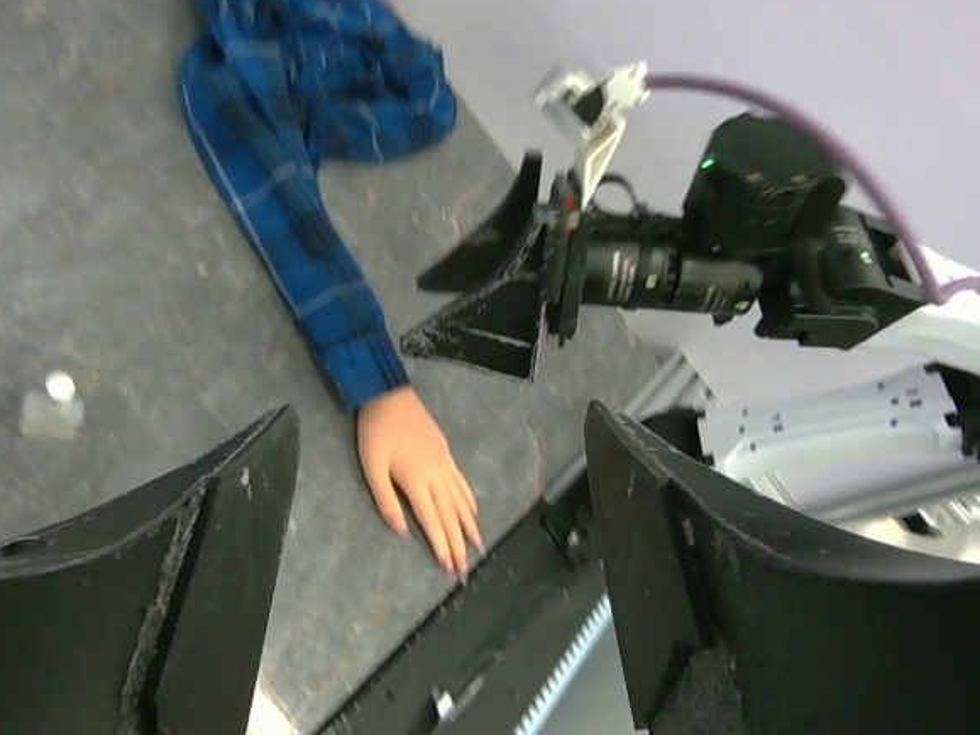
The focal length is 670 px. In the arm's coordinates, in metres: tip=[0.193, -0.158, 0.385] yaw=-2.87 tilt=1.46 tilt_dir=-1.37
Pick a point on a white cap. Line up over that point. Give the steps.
White cap: pixel (60, 386)
Going straight down, the gripper lands at: (123, 626)
Error right in the picture: about -0.078 m
Error up in the picture: about 0.125 m
Picture right, in the arm's axes = (cos(yaw), sin(yaw)) = (cos(-2.87), sin(-2.87)) = (-0.963, -0.268)
Picture up, in the arm's axes = (-sin(yaw), cos(yaw)) = (0.268, -0.963)
Move = error right * picture right + error up * picture up = -0.078 * (-0.963, -0.268) + 0.125 * (0.268, -0.963) = (0.109, -0.099) m
Target = tip + move = (0.193, -0.158) + (0.109, -0.099) = (0.302, -0.257) m
Distance to move = sqrt(0.109^2 + (-0.099)^2) = 0.147 m
Lined up before the move (within 0.02 m)? 0.147 >= 0.02, so no
